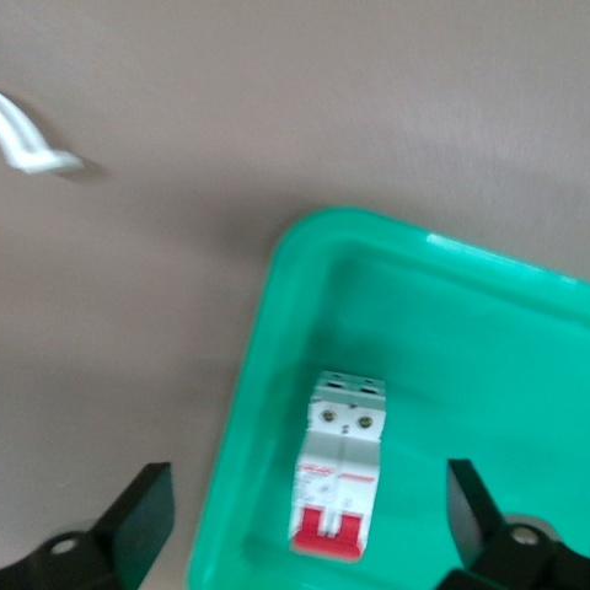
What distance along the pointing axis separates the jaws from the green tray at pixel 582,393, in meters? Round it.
Roughly 0.09 m

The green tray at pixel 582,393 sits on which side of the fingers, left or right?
Right

